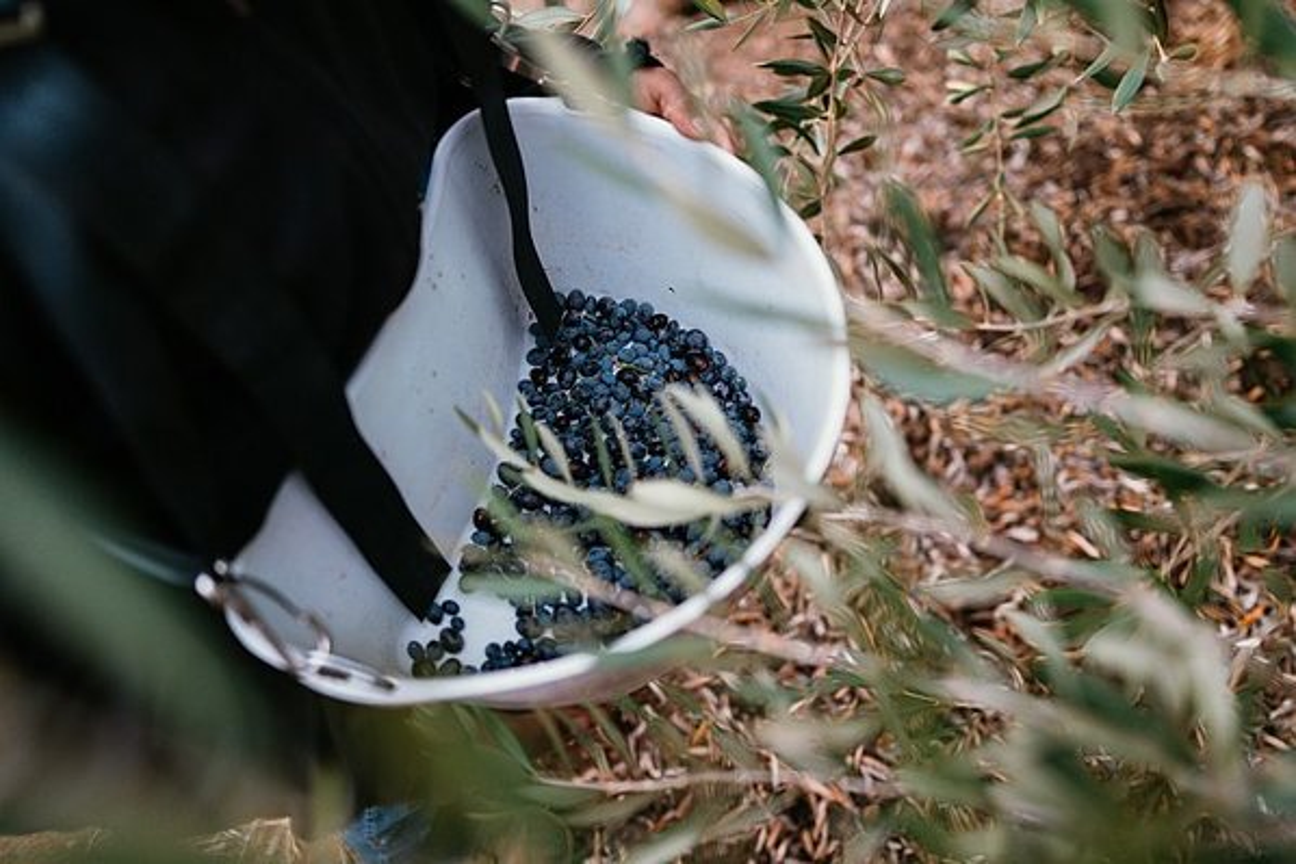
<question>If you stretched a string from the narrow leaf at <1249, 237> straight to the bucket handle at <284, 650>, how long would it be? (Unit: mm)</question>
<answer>489 mm.</answer>
